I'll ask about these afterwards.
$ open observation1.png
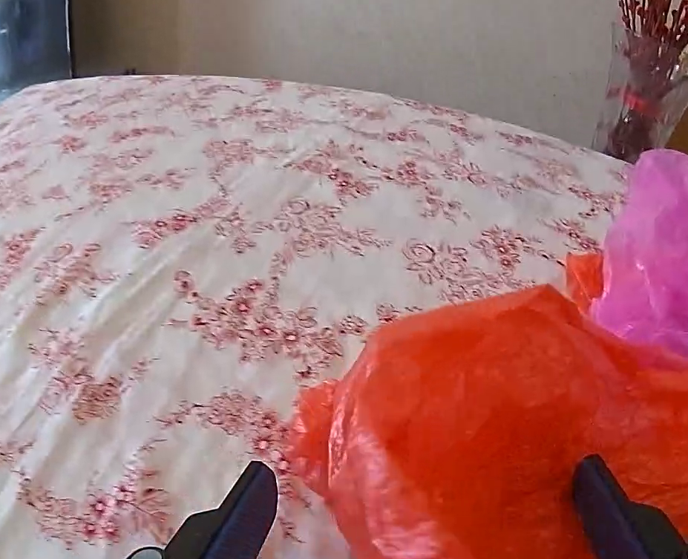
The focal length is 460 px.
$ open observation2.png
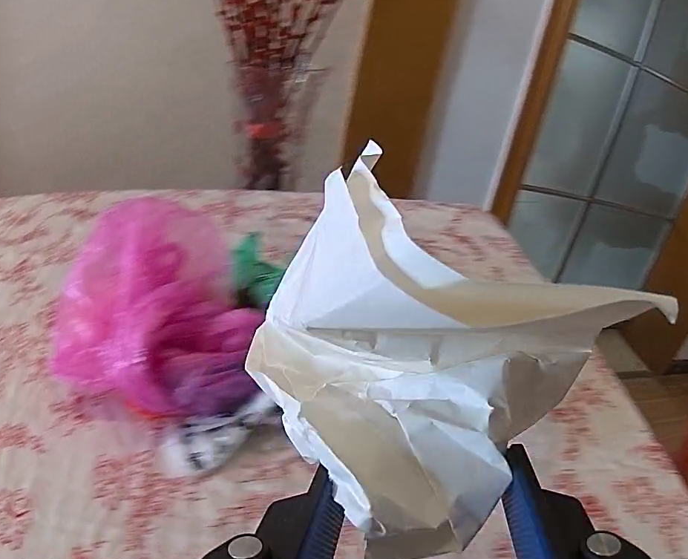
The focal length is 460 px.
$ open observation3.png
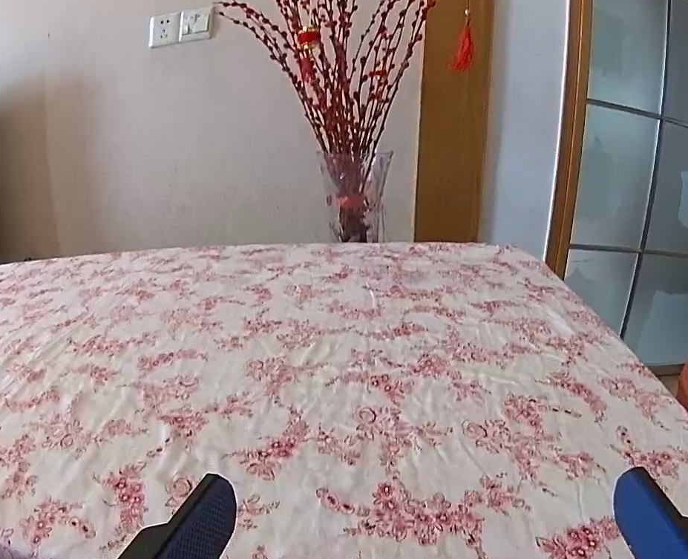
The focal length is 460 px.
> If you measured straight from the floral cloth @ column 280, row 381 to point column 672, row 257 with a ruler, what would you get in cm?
170.8
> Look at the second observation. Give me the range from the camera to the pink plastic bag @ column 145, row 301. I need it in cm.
22.6
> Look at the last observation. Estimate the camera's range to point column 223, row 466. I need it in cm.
26.8
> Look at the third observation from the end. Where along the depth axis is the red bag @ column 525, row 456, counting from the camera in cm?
8.9
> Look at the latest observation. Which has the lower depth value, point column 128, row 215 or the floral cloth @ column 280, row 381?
floral cloth @ column 280, row 381
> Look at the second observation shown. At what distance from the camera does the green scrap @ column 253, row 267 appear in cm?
30.1
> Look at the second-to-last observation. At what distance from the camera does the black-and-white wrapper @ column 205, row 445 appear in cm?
22.5
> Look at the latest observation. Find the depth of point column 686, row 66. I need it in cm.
118.3
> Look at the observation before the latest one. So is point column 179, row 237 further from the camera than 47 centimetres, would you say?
no
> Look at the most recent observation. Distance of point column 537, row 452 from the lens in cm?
26.8
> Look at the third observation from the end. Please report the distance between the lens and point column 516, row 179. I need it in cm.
32.5
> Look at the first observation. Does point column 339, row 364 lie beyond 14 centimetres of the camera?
yes
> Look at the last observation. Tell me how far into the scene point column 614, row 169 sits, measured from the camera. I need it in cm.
135.1
